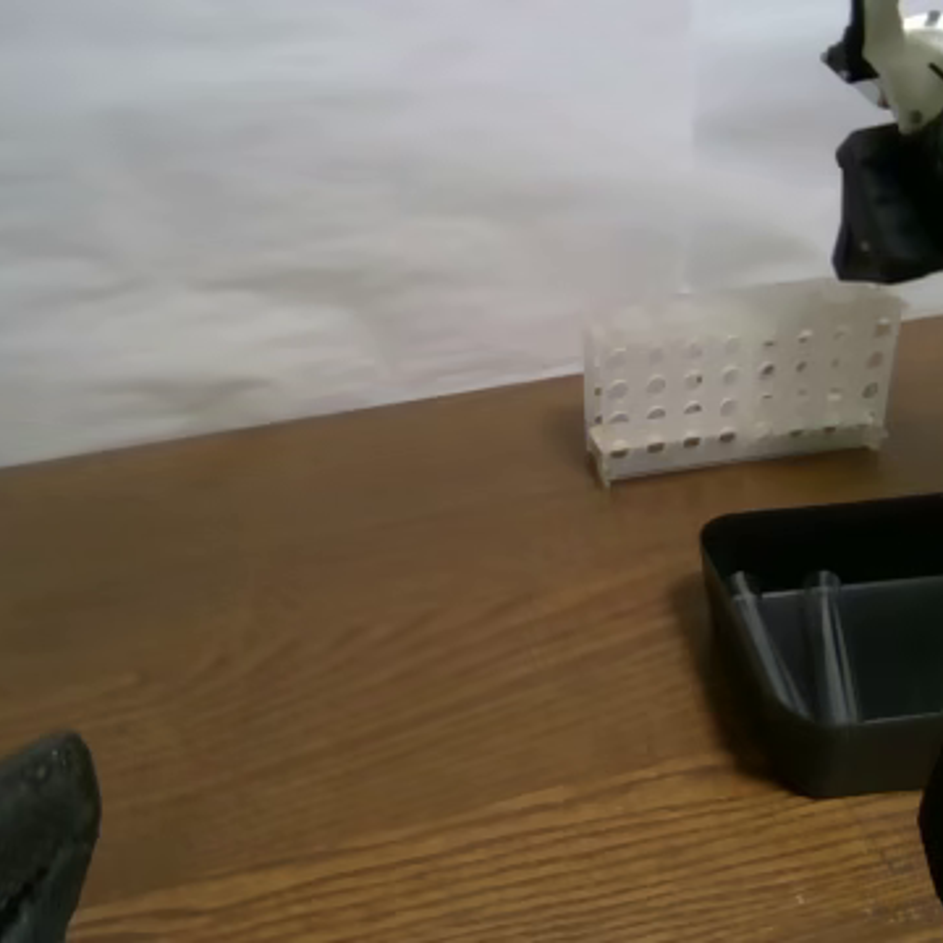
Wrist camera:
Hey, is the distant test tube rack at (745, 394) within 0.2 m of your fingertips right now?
No.
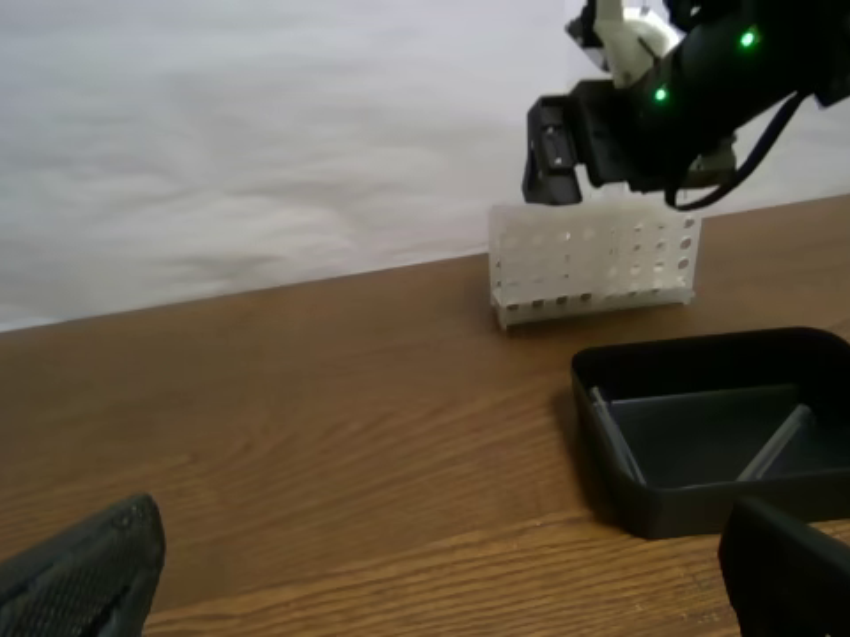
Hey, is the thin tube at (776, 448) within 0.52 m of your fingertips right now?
Yes.
